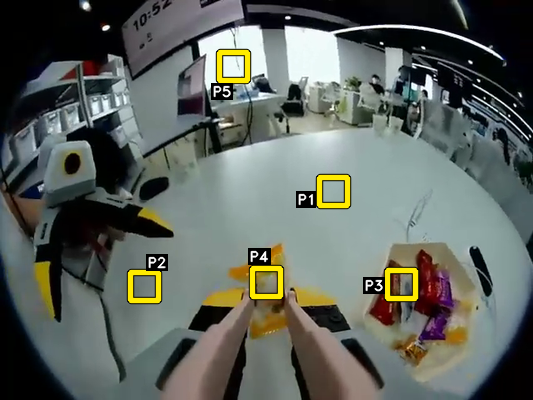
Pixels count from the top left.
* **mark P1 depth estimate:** 34.3 cm
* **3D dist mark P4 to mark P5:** 471.6 cm
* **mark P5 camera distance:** 321.9 cm
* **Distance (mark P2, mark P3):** 36.3 cm
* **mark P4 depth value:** 11.9 cm
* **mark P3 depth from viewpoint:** 15.4 cm
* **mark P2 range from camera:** 21.0 cm
